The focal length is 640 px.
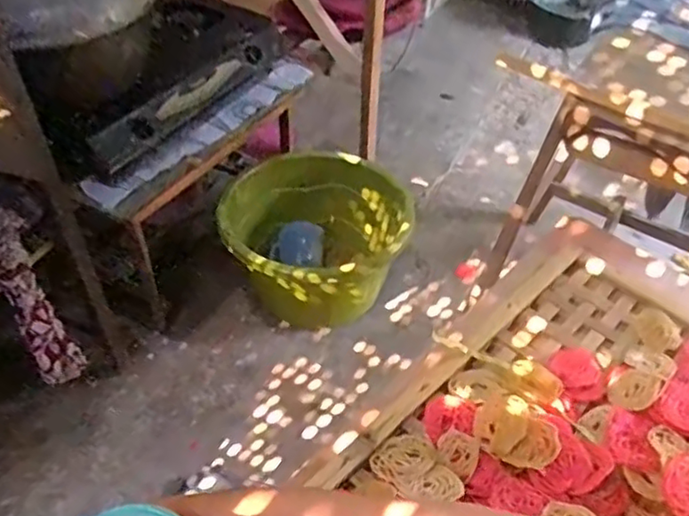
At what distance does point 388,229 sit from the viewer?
1.917 meters

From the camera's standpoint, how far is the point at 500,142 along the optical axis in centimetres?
248.5

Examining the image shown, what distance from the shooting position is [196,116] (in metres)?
1.690

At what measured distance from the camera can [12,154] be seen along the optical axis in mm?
1305

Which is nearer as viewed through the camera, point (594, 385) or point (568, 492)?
point (568, 492)

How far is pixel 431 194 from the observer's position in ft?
7.626

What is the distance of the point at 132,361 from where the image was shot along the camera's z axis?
1751 millimetres

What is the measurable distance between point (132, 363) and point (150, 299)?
178mm

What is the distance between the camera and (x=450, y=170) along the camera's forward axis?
2.415m

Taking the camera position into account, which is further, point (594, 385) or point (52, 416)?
point (52, 416)

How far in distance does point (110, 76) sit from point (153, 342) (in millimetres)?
705

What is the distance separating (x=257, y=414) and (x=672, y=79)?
3.814 ft

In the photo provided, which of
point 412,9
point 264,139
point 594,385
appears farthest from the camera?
point 412,9

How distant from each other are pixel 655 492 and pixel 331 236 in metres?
1.410

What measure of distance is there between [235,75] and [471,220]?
0.925 meters

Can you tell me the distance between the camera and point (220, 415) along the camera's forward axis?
1.630 metres

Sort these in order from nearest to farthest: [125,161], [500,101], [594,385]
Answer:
[594,385] → [125,161] → [500,101]

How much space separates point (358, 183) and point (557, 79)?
37.42 inches

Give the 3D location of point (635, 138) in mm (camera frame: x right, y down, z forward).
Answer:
(444, -180, 980)

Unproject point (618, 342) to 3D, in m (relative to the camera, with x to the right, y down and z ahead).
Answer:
(0.357, 0.110, 0.807)

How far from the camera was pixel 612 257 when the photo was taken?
924 millimetres

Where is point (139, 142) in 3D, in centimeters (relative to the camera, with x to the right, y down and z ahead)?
(-47.1, -26.0, 158.2)

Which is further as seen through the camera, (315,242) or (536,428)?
(315,242)
